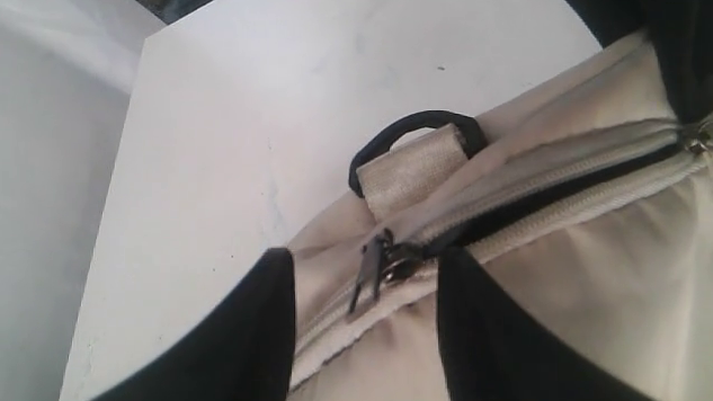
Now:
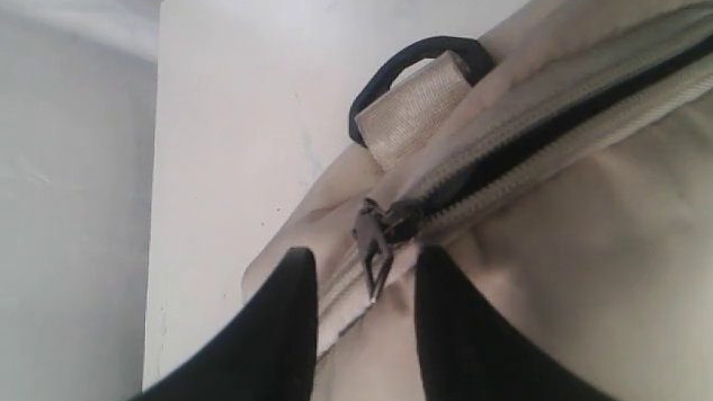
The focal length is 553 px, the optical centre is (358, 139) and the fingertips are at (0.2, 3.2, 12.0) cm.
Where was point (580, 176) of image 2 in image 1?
[554, 244]
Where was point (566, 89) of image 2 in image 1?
[552, 169]
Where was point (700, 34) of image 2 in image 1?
[659, 142]
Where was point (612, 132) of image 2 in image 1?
[584, 211]
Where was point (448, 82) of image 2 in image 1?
[447, 150]
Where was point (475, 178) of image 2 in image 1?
[467, 234]
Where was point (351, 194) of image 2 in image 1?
[342, 239]
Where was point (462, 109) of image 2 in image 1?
[461, 174]
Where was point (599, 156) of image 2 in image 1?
[571, 230]
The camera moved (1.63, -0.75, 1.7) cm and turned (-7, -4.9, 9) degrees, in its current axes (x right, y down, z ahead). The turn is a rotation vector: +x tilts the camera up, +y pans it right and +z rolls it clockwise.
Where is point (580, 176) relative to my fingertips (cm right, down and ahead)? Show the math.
Match in image 1: (554, 244)
Lens distortion: small
Without the rotation = (554, 244) rotated by (7, 4.9, -9) degrees = (615, 142)
Parallax in x = 615 - 580 = 35 px
Pixels from centre = 615 - 358 = 257 px
Depth = (focal length * move right - pixels from centre * move ahead) / parallax = (553 * 1.63 - 257 * 1.7) / 35 = (901.39 - 436.9) / 35 = 464.49 / 35 = 13.3 cm
Right of the camera = (x - centre x) * depth / focal length = (580 - 358) * 13.3 / 553 = 5.3 cm
Down from the camera = (y - centre y) * depth / focal length = (176 - 139) * 13.3 / 553 = 0.9 cm
Offset = (right, down, depth) - fingertips = (5.3, 0.9, 13.3) - (0.2, 3.2, 12.0) = (5.1, -2.3, 1.3) cm
Between the fingers? no
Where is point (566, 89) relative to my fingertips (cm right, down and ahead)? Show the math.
Match in image 1: (552, 169)
Lens distortion: small
Without the rotation = (552, 169) rotated by (7, 4.9, -9) degrees = (605, 66)
Parallax in x = 605 - 566 = 39 px
Pixels from centre = 605 - 358 = 247 px
Depth = (focal length * move right - pixels from centre * move ahead) / parallax = (553 * 1.63 - 247 * 1.7) / 39 = (901.39 - 419.9) / 39 = 481.49 / 39 = 12.3 cm
Right of the camera = (x - centre x) * depth / focal length = (566 - 358) * 12.3 / 553 = 4.6 cm
Down from the camera = (y - centre y) * depth / focal length = (89 - 139) * 12.3 / 553 = -1.1 cm
Offset = (right, down, depth) - fingertips = (4.6, -1.1, 12.3) - (0.2, 3.2, 12.0) = (4.4, -4.3, 0.3) cm
Between the fingers? no
